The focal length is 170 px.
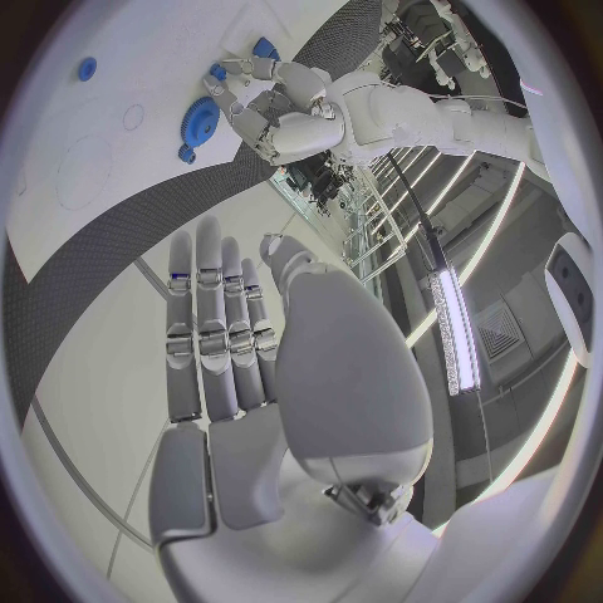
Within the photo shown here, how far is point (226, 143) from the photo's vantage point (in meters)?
0.252

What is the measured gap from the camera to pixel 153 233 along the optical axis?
238 millimetres

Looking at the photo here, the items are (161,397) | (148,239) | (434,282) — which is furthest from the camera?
(161,397)

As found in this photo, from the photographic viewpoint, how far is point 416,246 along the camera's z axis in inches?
86.43

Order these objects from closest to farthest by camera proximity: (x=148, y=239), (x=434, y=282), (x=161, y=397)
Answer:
(x=148, y=239) < (x=434, y=282) < (x=161, y=397)

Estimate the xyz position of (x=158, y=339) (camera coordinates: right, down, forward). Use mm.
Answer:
(-787, 178, 768)

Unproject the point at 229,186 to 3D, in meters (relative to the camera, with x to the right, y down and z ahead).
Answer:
(-0.187, -0.256, 0.408)

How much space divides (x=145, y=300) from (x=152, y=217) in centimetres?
80.9

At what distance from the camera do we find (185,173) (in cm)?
21.7

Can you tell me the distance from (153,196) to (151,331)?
86.2cm

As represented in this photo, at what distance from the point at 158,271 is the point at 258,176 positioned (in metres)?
0.780

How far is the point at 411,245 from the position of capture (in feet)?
7.480

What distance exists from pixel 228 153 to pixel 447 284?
29.22 inches

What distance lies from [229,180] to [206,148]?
0.171 meters

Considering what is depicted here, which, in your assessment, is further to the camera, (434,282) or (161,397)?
(161,397)

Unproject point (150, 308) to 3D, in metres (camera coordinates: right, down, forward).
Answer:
(-0.835, 0.034, 0.750)

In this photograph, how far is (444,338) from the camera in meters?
0.425

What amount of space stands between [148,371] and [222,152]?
96.1cm

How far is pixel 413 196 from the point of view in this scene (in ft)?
1.768

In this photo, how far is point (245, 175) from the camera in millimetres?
446

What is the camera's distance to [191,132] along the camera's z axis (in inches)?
6.03

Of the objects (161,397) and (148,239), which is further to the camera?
(161,397)
